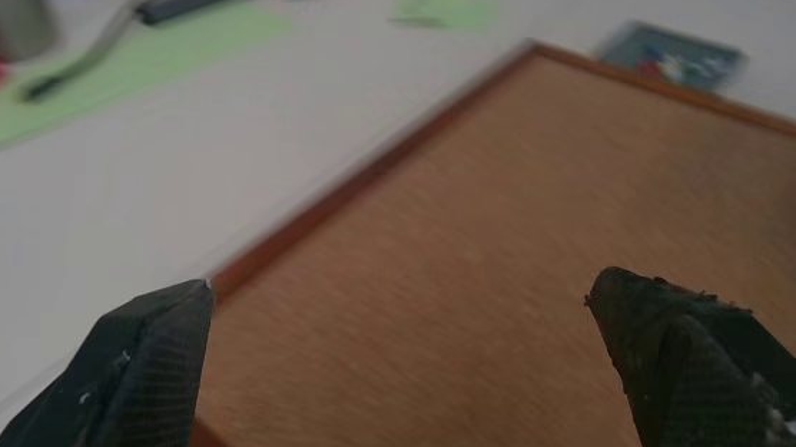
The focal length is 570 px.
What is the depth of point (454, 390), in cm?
22.8
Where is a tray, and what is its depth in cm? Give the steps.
Position in the image: (675, 53)
Opposite edges: (611, 40), (733, 74)
Size in pixels = √((733 − 611)² + (74 − 40)²) = 127 px
Actual size ≈ 10.1 cm
Distance = focal length × actual size / size in pixels = 570 × 10.1 / 127 = 45.3 cm
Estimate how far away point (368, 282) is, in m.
0.272
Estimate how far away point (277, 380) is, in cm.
23.2
